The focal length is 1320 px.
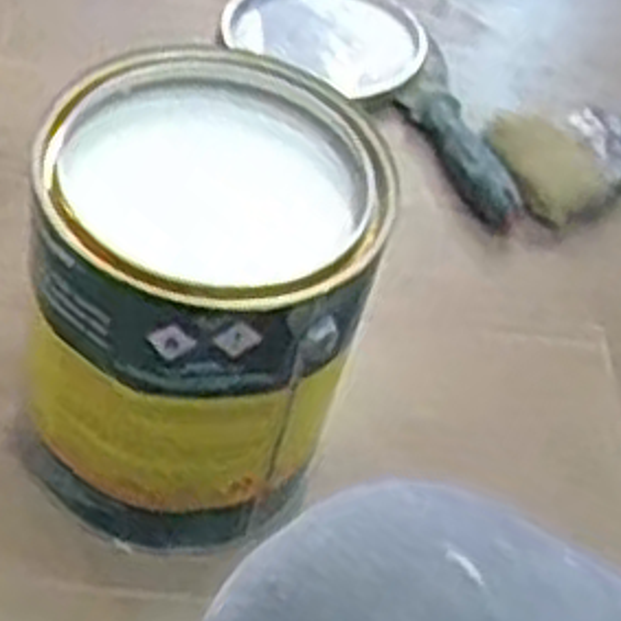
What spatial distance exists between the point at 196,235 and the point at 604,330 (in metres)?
0.282

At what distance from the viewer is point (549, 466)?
777mm

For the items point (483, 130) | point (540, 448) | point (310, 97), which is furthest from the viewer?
point (483, 130)

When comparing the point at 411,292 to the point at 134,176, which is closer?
the point at 134,176

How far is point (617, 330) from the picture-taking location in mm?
849

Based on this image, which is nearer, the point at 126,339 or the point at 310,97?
the point at 126,339

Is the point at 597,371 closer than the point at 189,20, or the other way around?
the point at 597,371

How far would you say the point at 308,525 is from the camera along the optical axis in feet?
1.333

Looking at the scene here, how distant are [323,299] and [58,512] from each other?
214 mm

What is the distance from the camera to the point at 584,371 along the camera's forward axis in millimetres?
827

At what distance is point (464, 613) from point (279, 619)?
0.175ft

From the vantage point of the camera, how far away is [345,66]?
103.7cm

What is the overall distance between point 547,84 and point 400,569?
684mm

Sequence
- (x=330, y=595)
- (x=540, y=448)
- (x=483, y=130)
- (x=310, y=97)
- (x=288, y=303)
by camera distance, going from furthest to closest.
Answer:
(x=483, y=130), (x=540, y=448), (x=310, y=97), (x=288, y=303), (x=330, y=595)

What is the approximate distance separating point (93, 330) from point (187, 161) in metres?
0.136

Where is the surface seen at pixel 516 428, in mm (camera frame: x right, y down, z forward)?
(120, 69, 791)

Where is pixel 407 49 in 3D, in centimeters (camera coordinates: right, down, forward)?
(7.4, -20.1, 102.7)

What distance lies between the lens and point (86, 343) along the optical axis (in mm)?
588

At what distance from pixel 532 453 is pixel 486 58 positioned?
1.215ft

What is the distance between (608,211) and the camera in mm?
907

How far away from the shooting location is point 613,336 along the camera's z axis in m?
0.848

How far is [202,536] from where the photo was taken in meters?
0.692

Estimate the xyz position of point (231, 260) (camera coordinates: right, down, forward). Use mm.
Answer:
(-43, -28, 720)
